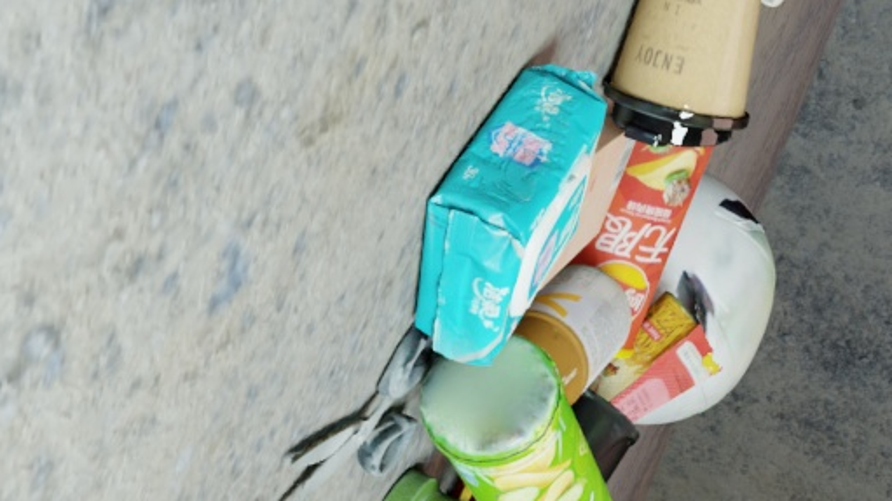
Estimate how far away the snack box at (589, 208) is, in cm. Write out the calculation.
Endpoints: (611, 117), (540, 291)
Physical size ≈ 11.5 cm
Apparent size = √((611 - 540)² + (291 - 117)²) = 188 px
Focal length ≈ 1600 px
Depth = focal length · physical size / apparent size = 1600 · 11.5 / 188 = 97.9 cm
